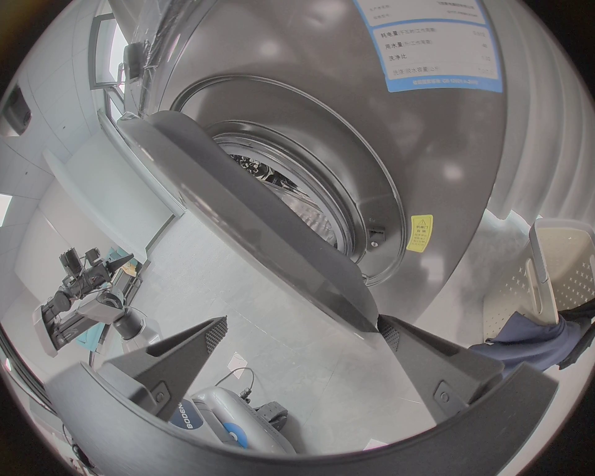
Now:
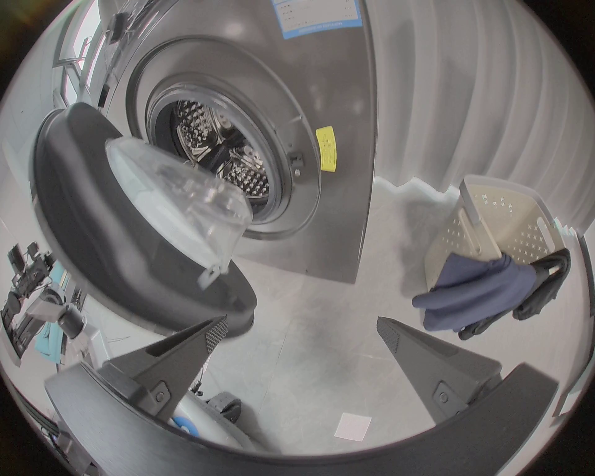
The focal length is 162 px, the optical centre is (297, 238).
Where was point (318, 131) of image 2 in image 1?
[414, 217]
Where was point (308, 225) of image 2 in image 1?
[375, 284]
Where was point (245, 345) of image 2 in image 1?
[290, 377]
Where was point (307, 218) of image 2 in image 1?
[375, 279]
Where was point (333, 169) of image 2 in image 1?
[421, 251]
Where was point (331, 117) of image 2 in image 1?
[433, 202]
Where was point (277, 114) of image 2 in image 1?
[361, 187]
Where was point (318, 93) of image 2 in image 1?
[424, 173]
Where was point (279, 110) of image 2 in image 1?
[365, 183]
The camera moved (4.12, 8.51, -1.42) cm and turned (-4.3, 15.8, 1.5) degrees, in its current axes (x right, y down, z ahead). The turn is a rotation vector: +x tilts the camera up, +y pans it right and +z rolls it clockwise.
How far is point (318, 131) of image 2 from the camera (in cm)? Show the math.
Same point in image 1: (414, 217)
Lens distortion: too large to triangulate
Depth ≈ 15.9 cm
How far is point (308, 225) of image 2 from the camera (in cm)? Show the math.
Same point in image 1: (375, 284)
Lens distortion: too large to triangulate
Depth ≈ 32.0 cm
